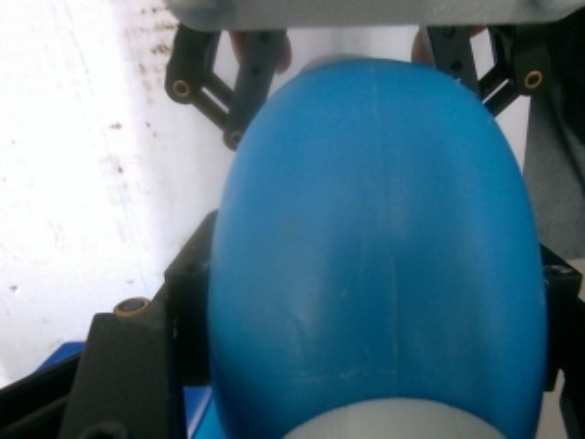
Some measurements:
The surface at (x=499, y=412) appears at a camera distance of 0.059 meters.
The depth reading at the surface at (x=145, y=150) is 0.294 meters.
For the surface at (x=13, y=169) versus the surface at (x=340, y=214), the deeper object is the surface at (x=13, y=169).
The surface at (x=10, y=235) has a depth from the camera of 0.328 meters.
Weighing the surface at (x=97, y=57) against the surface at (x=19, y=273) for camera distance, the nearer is the surface at (x=97, y=57).
